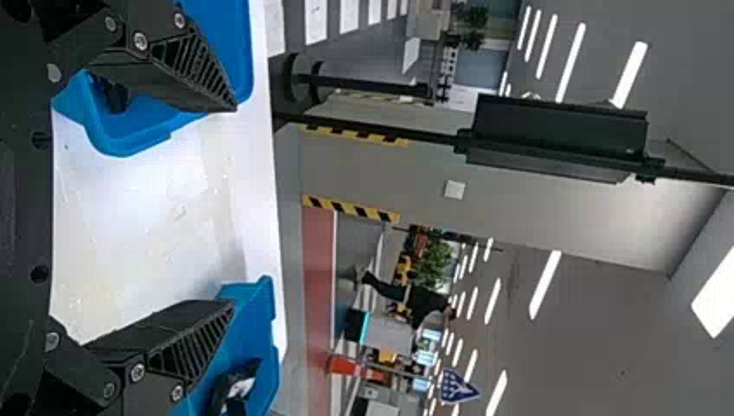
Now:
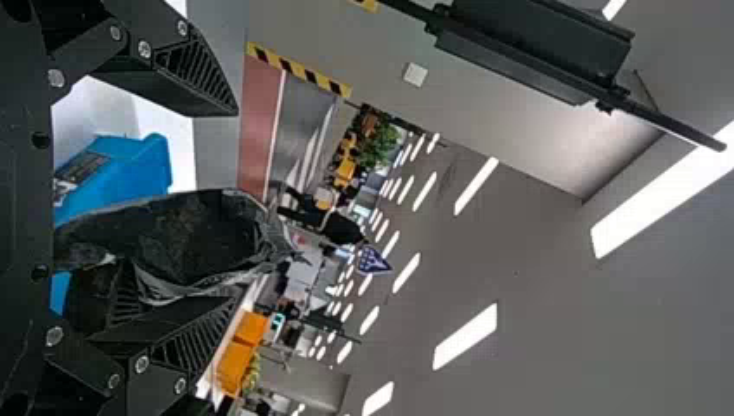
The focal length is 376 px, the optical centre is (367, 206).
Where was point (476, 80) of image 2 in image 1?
[513, 182]
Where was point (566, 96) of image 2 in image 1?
[604, 177]
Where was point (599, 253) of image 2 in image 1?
[713, 332]
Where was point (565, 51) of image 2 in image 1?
[586, 140]
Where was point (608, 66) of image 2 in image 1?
[635, 144]
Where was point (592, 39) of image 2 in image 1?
[608, 124]
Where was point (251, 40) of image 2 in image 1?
[306, 193]
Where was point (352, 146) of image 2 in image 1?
[408, 269]
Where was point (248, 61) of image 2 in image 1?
[305, 210]
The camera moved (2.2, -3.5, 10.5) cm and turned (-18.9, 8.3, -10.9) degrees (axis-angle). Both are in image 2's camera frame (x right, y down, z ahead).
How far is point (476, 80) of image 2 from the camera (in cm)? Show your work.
Match in image 1: (513, 182)
Lens distortion: small
With the camera's turn undone = (513, 182) rotated by (18.9, -8.3, 10.9) degrees = (474, 79)
Disparity in x = 474 − 476 = -2 px, too small to triangulate
Estimated depth ≈ 234.9 cm
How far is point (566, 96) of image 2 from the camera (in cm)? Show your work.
Match in image 1: (604, 177)
Lens distortion: small
With the camera's turn undone = (604, 177) rotated by (18.9, -8.3, 10.9) degrees = (558, 94)
Disparity in x = 558 − 566 = -8 px, too small to triangulate
Estimated depth ≈ 161.4 cm
